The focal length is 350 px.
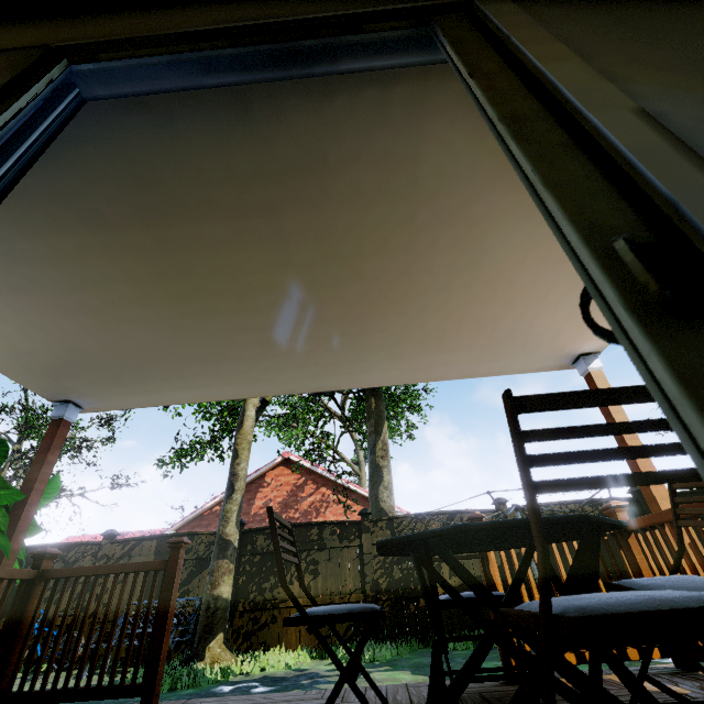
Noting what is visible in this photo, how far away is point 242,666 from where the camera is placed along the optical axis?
225 inches

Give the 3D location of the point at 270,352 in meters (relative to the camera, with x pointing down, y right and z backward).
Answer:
(0.01, -0.78, -3.34)

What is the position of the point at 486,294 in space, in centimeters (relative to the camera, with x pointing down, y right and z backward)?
(-47, 109, -286)

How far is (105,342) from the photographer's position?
3.05 meters

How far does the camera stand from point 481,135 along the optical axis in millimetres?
1846

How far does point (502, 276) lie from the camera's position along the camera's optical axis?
2707mm

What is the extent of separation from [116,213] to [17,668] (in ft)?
11.0

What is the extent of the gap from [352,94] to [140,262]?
171 cm

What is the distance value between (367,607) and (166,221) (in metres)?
2.34

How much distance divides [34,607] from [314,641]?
592 centimetres

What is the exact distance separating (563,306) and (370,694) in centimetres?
325

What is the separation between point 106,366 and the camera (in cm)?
336

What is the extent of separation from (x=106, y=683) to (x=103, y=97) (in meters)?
8.10

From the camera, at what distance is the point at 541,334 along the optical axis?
339 cm

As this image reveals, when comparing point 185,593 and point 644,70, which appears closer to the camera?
point 644,70

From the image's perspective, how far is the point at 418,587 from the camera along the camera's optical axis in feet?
24.3

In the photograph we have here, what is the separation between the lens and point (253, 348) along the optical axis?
3262 mm

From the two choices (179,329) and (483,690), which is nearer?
(483,690)

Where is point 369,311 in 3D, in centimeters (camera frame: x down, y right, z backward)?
(-34, 14, -295)

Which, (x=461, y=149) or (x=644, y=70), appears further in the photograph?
(x=461, y=149)

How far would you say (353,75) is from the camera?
5.23 ft

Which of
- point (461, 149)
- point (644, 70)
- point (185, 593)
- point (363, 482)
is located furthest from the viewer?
point (363, 482)

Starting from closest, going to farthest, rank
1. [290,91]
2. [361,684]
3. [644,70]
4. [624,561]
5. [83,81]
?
[644,70] → [83,81] → [290,91] → [624,561] → [361,684]
